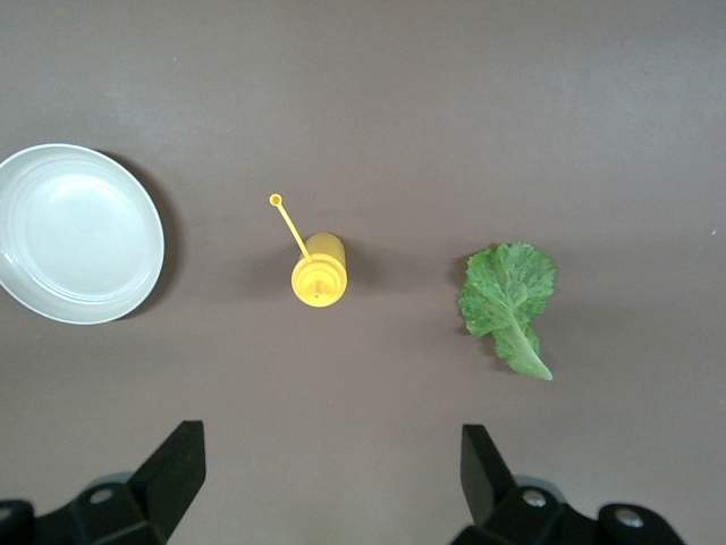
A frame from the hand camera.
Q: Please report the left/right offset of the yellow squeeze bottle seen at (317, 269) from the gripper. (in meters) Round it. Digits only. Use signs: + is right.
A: -0.03
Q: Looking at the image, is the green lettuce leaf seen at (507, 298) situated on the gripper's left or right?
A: right
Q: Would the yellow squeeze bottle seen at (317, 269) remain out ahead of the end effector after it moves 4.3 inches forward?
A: Yes
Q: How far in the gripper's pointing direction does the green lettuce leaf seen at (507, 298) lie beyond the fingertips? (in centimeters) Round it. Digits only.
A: 35
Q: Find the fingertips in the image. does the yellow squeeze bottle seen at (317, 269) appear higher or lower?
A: Higher
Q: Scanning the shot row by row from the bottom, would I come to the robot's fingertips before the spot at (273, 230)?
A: Yes
